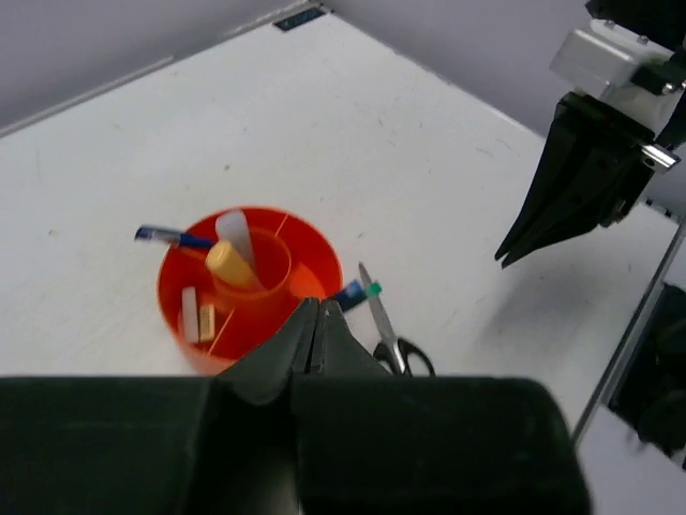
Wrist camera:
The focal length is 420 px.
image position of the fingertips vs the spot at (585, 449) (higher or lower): higher
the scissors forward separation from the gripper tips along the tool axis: 11.7 centimetres
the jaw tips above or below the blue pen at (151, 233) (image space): below
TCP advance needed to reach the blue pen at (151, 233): 13.7 centimetres
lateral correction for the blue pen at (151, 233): left
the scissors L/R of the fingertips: right
